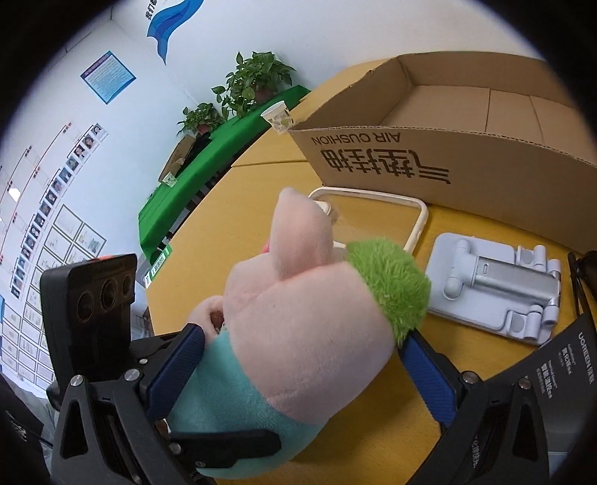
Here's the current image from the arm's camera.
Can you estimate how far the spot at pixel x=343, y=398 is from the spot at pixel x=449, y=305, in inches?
about 3.9 inches
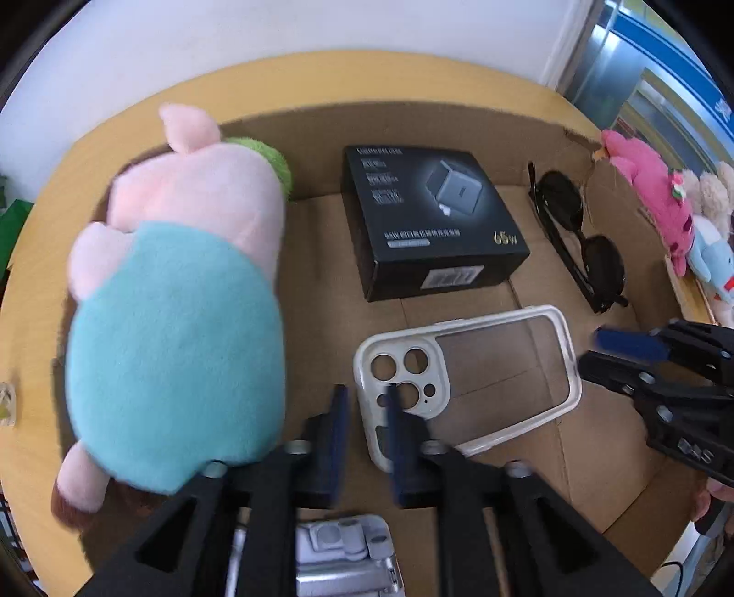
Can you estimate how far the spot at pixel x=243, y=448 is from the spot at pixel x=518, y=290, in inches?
about 7.7 inches
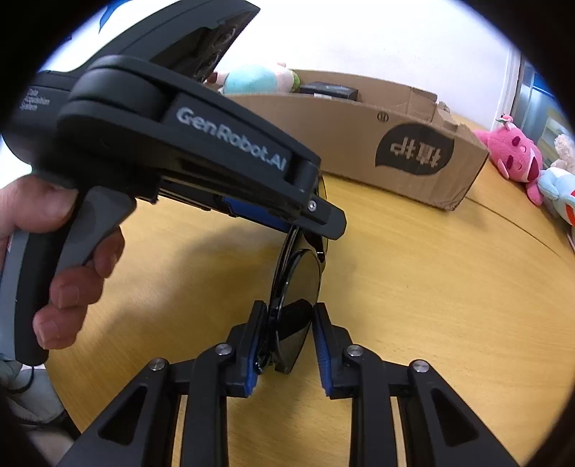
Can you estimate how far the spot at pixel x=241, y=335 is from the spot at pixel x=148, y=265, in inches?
about 4.9 inches
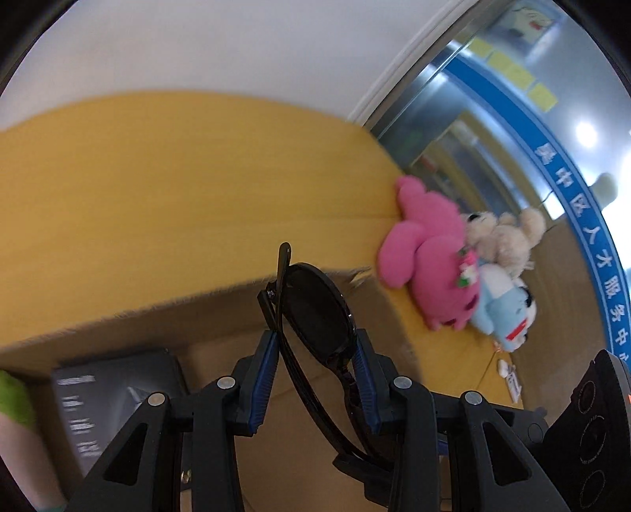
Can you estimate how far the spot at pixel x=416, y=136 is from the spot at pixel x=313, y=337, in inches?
about 30.7 inches
